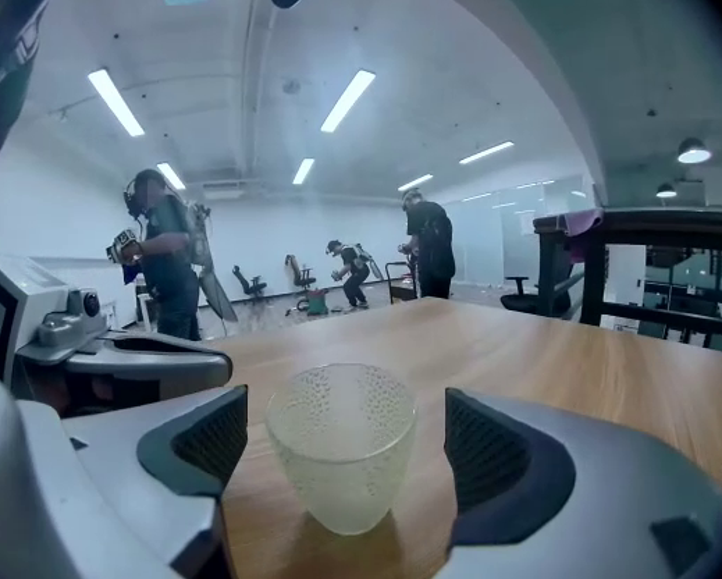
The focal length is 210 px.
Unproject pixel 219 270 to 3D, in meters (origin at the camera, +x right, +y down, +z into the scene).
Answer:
(-3.920, -0.537, 5.067)

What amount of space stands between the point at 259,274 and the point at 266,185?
2.519m

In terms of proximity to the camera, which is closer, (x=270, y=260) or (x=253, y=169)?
(x=253, y=169)

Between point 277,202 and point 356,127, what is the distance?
9.723 ft

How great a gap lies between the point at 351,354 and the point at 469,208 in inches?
234.74

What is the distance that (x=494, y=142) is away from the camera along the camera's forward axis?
4032 millimetres

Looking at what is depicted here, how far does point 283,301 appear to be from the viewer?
5.375m

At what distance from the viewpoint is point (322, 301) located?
3.970m

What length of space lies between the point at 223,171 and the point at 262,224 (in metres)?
1.741

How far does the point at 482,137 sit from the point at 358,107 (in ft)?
10.061

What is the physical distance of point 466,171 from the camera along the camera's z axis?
497.2 cm

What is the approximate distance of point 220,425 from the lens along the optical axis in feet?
0.184

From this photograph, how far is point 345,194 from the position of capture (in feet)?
19.490

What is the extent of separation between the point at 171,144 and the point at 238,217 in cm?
260.5

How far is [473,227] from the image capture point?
5.059m

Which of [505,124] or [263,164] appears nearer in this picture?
[505,124]

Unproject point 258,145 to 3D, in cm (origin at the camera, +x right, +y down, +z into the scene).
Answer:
(-212.9, -309.4, 364.7)

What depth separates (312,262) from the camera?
594.0cm

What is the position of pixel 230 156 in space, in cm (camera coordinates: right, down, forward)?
(-285.9, -300.7, 371.8)

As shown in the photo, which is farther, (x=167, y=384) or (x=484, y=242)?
(x=484, y=242)

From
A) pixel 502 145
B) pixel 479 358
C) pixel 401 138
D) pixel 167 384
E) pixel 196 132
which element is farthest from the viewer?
pixel 401 138

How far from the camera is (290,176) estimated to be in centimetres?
514.5

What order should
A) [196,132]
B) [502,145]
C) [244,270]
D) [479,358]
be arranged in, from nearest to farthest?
[479,358]
[196,132]
[502,145]
[244,270]
